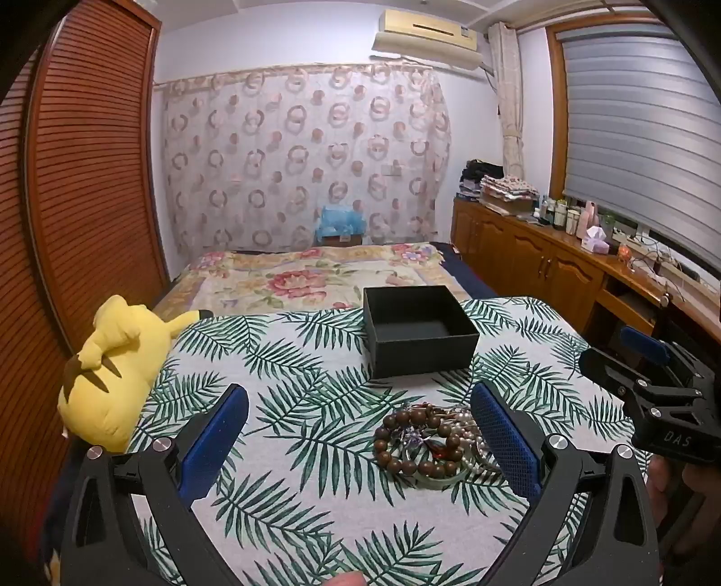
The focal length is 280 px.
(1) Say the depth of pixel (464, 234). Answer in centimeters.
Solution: 212.6 centimeters.
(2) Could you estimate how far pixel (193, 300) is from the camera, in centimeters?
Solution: 95.2 centimeters.
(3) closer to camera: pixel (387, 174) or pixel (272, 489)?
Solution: Pixel (272, 489).
